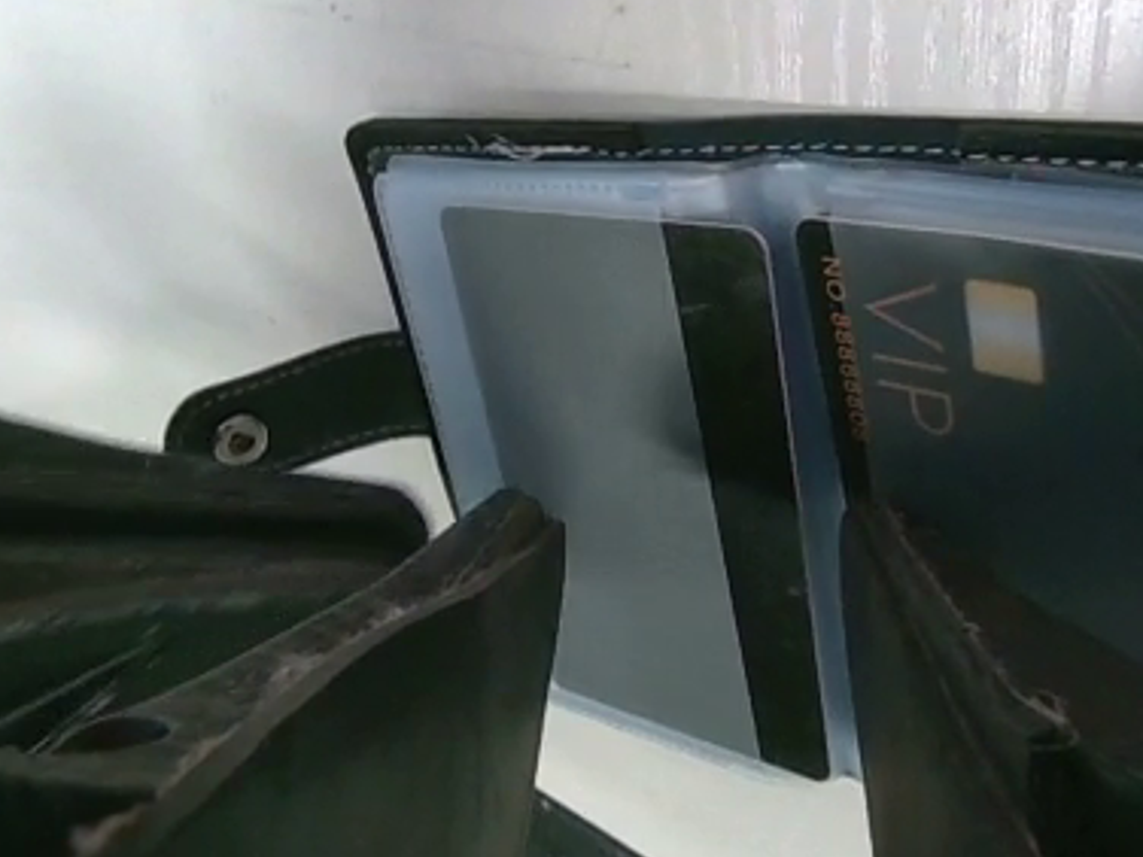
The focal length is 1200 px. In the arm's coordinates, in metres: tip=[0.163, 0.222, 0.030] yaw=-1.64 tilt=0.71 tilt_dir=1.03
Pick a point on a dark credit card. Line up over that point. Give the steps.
Dark credit card: pixel (1050, 405)
Where the gripper would land: (753, 475)
Offset right in the picture ~ 0.037 m
Offset up in the picture ~ 0.026 m
Picture right, in the arm's axes = (cos(yaw), sin(yaw)) = (cos(-1.64), sin(-1.64)) = (-0.069, -0.998)
Picture up, in the arm's axes = (-sin(yaw), cos(yaw)) = (0.998, -0.069)
Move = offset right * picture right + offset up * picture up = 0.037 * (-0.069, -0.998) + 0.026 * (0.998, -0.069) = (0.023, -0.039) m
Target = tip + move = (0.163, 0.222) + (0.023, -0.039) = (0.186, 0.183) m
Distance to move = sqrt(0.023**2 + (-0.039)**2) = 0.045 m
Lined up before the move (within 0.02 m)? 0.045 >= 0.02, so no
